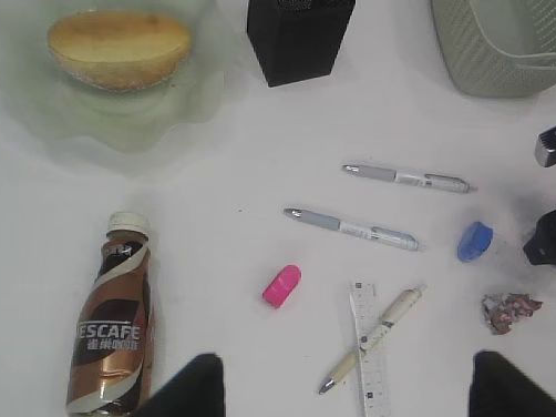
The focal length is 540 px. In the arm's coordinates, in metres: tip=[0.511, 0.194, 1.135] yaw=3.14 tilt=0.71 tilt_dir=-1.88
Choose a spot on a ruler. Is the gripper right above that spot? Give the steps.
Ruler: at (372, 376)
Spot straight below the gripper: (230, 411)
Gap right in the image ≈ 0.125 m
Gap up in the image ≈ 0.031 m
Image right, in the arm's axes = (cos(yaw), sin(yaw)) = (cos(3.14), sin(3.14)) = (-1.000, 0.002)
Image up, in the arm's axes = (-sin(yaw), cos(yaw)) = (-0.002, -1.000)
Move = gap right * image right + gap up * image up = 0.125 * (-1.000, 0.002) + 0.031 * (-0.002, -1.000) = (-0.125, -0.031) m
Goal = tip + move = (0.511, 0.194) + (-0.125, -0.031) = (0.386, 0.163) m
Length of the move = sqrt((-0.125)^2 + (-0.031)^2) = 0.129 m
Lined up (within 0.02 m)? 0.129 >= 0.02, so no
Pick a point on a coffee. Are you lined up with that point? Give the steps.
Coffee: at (111, 324)
Spot straight below the gripper: (230, 411)
Gap right in the image ≈ -0.095 m
Gap up in the image ≈ 0.061 m
Image right, in the arm's axes = (cos(yaw), sin(yaw)) = (cos(3.14), sin(3.14)) = (-1.000, 0.002)
Image up, in the arm's axes = (-sin(yaw), cos(yaw)) = (-0.002, -1.000)
Move = gap right * image right + gap up * image up = -0.095 * (-1.000, 0.002) + 0.061 * (-0.002, -1.000) = (0.095, -0.061) m
Goal = tip + move = (0.511, 0.194) + (0.095, -0.061) = (0.606, 0.133) m
Length of the move = sqrt(0.095^2 + (-0.061)^2) = 0.113 m
Lined up (within 0.02 m)? 0.113 >= 0.02, so no
